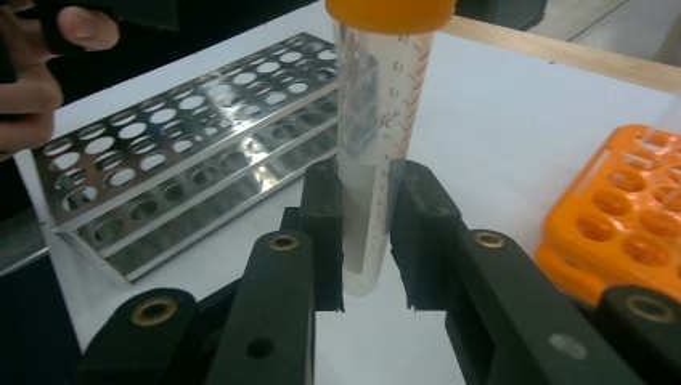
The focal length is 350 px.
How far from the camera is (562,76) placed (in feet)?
1.201

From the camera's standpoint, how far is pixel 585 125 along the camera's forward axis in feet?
1.012

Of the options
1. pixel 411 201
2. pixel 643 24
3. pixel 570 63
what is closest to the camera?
pixel 411 201

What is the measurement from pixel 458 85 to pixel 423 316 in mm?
264

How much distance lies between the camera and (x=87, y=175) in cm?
21.9

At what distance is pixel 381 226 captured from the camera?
94mm

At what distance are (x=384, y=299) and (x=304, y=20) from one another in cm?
48.3

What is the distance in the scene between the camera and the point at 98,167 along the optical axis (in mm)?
224

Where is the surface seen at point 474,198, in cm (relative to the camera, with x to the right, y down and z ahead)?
(10.3, 0.5, 26.7)

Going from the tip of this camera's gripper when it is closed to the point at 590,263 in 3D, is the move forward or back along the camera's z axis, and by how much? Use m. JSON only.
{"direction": "forward", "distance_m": 0.063}

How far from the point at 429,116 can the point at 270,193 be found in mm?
174

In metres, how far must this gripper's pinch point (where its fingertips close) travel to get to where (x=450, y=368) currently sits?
0.126

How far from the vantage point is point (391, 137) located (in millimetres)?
73

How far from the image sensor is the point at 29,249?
110.0 centimetres

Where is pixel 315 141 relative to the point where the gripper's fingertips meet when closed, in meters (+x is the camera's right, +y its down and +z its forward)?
(-0.029, -0.049, 0.184)

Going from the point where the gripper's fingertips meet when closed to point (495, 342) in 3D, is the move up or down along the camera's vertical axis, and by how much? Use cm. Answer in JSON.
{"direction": "down", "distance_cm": 1.7}

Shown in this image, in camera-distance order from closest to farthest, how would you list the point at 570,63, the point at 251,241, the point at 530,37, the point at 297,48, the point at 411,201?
1. the point at 411,201
2. the point at 251,241
3. the point at 297,48
4. the point at 570,63
5. the point at 530,37

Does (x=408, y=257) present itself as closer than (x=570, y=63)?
Yes

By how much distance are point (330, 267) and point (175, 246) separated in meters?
0.209

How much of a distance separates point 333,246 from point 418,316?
153 mm

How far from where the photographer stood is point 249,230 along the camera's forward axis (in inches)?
10.57

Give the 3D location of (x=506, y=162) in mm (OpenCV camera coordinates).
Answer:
(138, -24, 289)

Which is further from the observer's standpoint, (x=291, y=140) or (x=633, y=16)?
(x=633, y=16)

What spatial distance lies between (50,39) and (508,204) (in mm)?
308

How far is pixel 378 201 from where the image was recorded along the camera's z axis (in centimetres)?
8.7

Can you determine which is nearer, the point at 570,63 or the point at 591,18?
the point at 570,63

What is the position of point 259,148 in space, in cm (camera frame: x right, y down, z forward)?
(-6.1, -3.3, 26.6)
